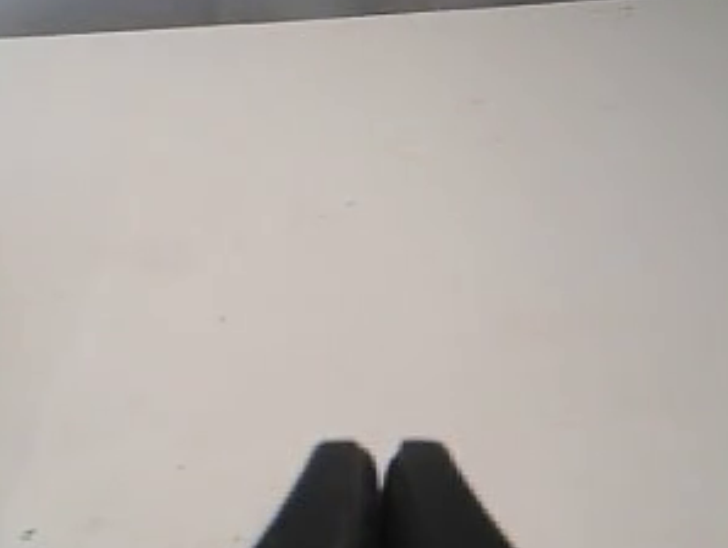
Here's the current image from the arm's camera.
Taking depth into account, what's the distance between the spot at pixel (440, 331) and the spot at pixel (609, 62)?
~235 millimetres
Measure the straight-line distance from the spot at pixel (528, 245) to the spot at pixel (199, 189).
~151 millimetres
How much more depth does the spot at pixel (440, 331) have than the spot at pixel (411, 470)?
~327 millimetres
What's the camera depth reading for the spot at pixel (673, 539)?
~348 millimetres
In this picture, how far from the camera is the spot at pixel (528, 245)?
~478 millimetres
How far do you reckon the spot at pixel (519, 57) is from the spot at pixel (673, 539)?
~331 millimetres
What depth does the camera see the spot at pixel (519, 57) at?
~621 millimetres
